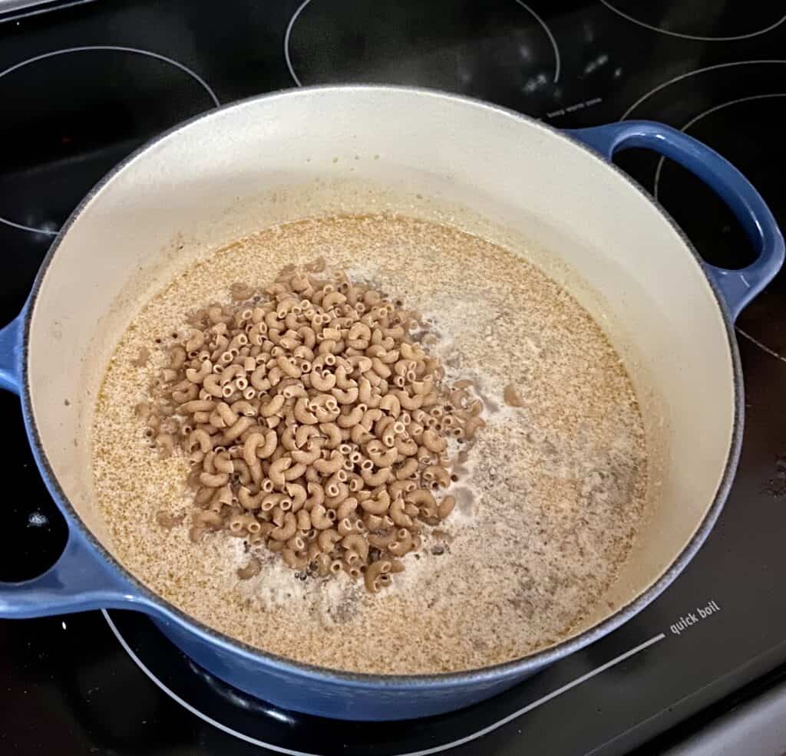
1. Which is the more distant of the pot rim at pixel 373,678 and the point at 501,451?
The point at 501,451.
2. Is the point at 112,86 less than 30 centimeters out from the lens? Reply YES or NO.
NO.
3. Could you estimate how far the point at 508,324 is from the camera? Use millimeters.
702 millimeters.
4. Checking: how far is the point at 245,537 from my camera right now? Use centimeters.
61 centimeters.
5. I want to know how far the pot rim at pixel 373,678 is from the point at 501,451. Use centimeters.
19 centimeters.
